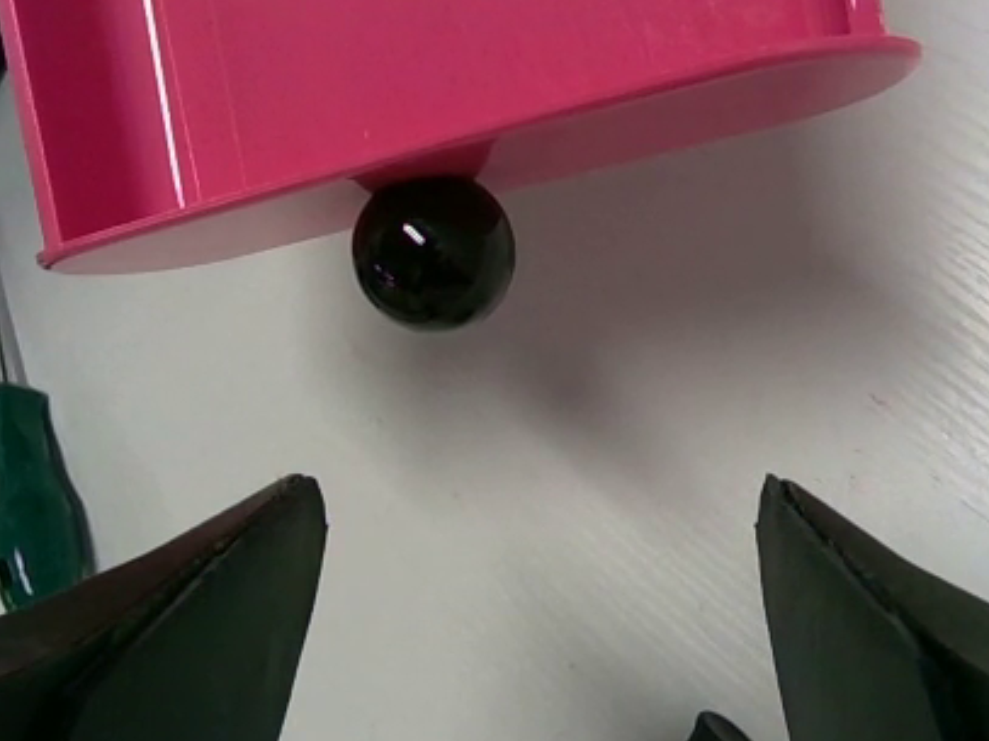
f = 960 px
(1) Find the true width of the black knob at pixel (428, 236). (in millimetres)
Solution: about 29 millimetres
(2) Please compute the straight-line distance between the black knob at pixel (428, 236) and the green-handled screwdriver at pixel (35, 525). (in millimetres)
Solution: about 266 millimetres
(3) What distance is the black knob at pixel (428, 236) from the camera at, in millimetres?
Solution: about 167 millimetres
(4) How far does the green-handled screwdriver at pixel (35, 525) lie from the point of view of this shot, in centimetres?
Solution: about 35 centimetres
